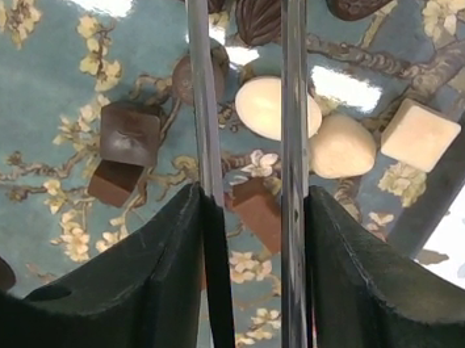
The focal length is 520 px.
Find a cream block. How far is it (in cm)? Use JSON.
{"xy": [418, 137], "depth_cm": 23.3}
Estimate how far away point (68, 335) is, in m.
0.045
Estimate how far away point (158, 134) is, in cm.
23.4
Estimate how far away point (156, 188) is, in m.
0.268
